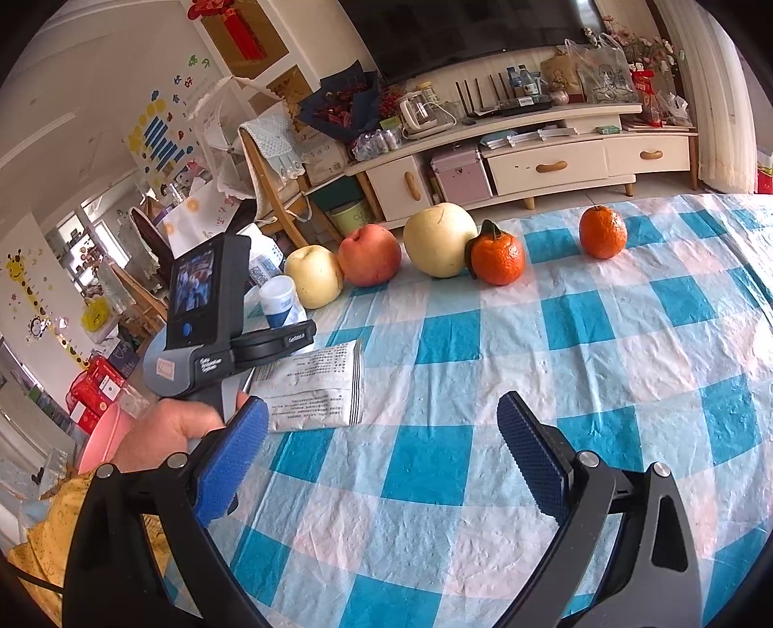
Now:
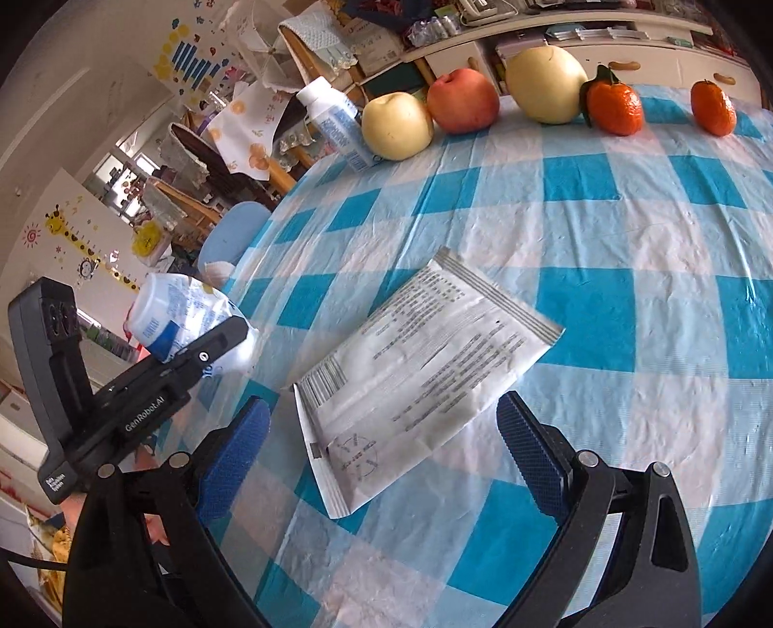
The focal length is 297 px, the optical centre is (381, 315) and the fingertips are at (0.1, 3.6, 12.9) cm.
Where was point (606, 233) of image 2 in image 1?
[458, 393]
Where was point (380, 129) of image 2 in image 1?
[296, 283]
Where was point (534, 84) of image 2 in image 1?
[422, 246]
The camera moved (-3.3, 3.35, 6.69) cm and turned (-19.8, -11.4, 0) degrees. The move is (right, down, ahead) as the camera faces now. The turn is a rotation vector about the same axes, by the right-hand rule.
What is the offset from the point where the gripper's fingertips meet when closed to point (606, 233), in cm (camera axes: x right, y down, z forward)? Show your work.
In image 1: (458, 393)
Lens distortion: too large to triangulate
Depth ≈ 13.0 cm
Right of the camera ≈ 13.0 cm
Down from the camera ≈ -4.7 cm
From the fingertips = (right, down, depth) - fingertips = (13.0, -4.7, 13.0) - (0.1, 3.6, 12.9) = (12.9, -8.3, 0.1) cm
Between the fingers? no
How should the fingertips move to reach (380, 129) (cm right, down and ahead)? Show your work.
In image 1: (296, 283)
Lens distortion: too large to triangulate
Depth ≈ 26.1 cm
Right of the camera ≈ -0.2 cm
Down from the camera ≈ -19.1 cm
From the fingertips = (right, down, depth) - fingertips = (-0.2, -19.1, 26.1) - (0.1, 3.6, 12.9) = (-0.3, -22.7, 13.2) cm
Between the fingers? no
